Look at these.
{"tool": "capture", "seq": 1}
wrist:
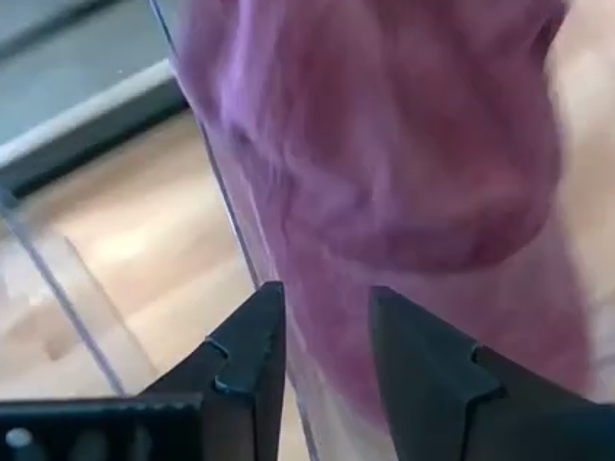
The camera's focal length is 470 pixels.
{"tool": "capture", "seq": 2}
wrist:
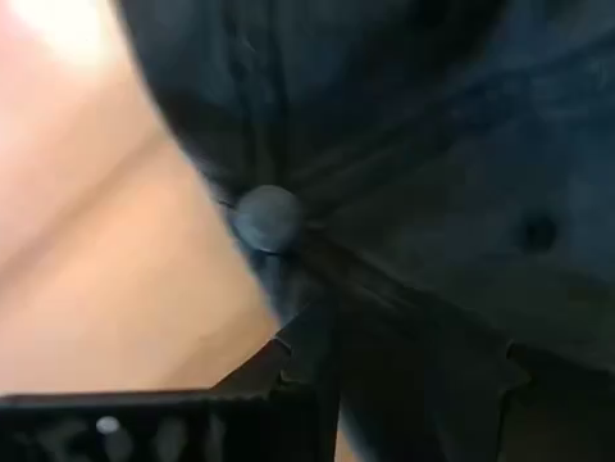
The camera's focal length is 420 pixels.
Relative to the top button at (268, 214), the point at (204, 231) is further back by 0.021 metres.
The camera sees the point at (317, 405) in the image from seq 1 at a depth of 0.244 metres.
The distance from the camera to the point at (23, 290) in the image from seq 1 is 0.274 metres.
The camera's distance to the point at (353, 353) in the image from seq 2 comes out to 0.115 metres.
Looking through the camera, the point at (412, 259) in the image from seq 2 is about 0.121 metres away.
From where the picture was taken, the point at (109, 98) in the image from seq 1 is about 0.307 metres away.
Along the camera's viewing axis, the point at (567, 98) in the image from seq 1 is 0.297 metres out.
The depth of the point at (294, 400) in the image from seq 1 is 0.245 metres.
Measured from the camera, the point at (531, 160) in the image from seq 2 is 0.124 metres away.
